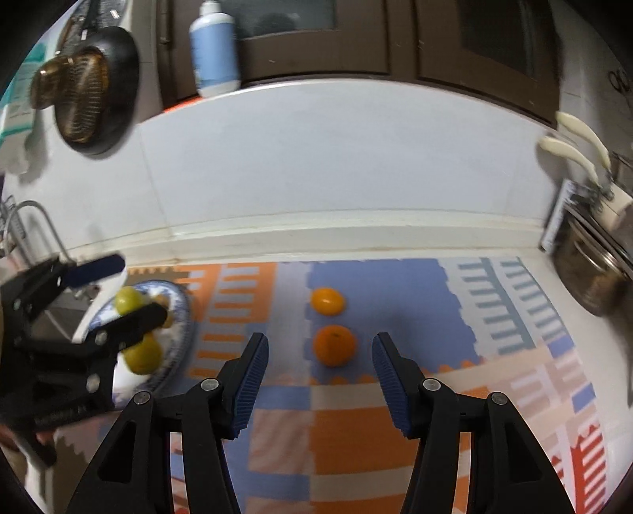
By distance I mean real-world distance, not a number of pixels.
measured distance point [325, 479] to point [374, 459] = 44 mm
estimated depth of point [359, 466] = 151 mm
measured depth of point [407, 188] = 319 mm
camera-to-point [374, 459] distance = 154 mm
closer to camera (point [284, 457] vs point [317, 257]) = point [284, 457]
